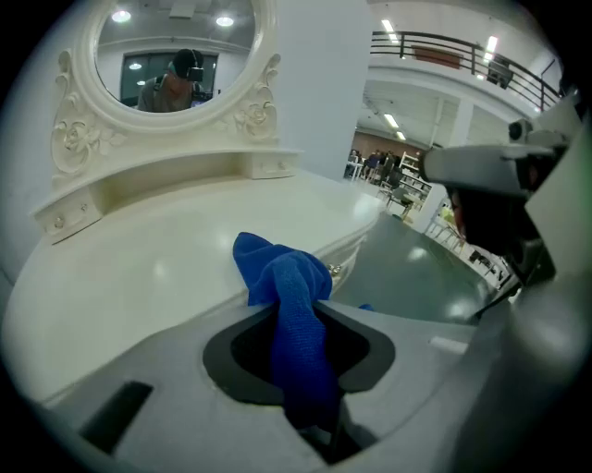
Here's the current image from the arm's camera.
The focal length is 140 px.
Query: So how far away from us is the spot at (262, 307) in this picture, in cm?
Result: Maybe 9.0 centimetres.
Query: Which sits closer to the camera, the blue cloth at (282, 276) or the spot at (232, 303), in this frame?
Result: It looks like the blue cloth at (282, 276) is nearer.
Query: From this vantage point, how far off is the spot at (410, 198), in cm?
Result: Its depth is about 264.4 centimetres.
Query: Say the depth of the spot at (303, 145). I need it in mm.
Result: Close to 618 millimetres.
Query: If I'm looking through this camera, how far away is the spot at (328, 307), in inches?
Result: Depth: 3.6 inches.
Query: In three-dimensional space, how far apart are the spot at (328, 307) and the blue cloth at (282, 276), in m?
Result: That's roughly 0.040 metres.
